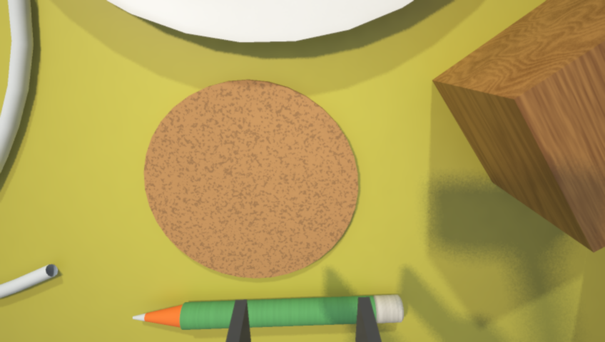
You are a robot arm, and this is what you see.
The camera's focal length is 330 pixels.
The block at (541, 113) and the coaster at (251, 179) are 4.5in apart.
Of the block at (541, 113) and the point at (337, 154), the camera is farther from the point at (337, 154).
By my estimate, the marker at (277, 312) is 7.0in from the camera.
The camera's distance to the point at (358, 64) comes out to 5.8in.
The real-world distance between the point at (93, 40) and the marker at (277, 312) is approximately 6.1in.
The image puts the coaster at (251, 179) at a depth of 6.3in.
The distance between the lens and the point at (93, 40) is 5.6in.
Depth-wise, of the point at (327, 177) and the point at (134, 337), the nearer is the point at (327, 177).
